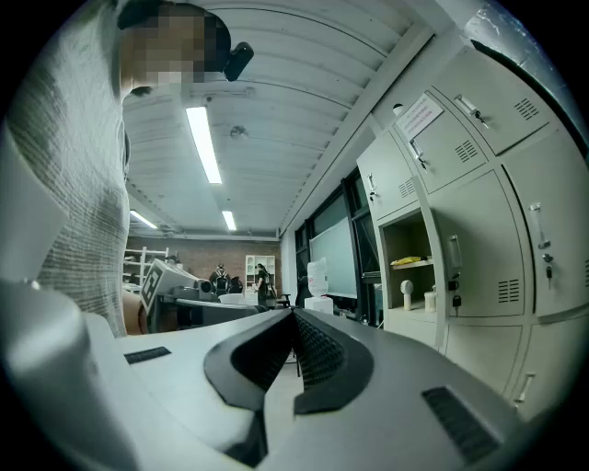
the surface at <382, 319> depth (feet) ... 4.9
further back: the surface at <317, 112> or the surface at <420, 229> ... surface at <317, 112>
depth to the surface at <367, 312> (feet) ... 5.2
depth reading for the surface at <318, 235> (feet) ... 10.2
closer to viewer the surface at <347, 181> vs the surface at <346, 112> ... surface at <346, 112>
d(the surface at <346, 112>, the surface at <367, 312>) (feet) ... 8.3
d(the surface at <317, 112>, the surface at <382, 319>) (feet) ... 8.9
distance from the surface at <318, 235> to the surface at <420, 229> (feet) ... 7.8
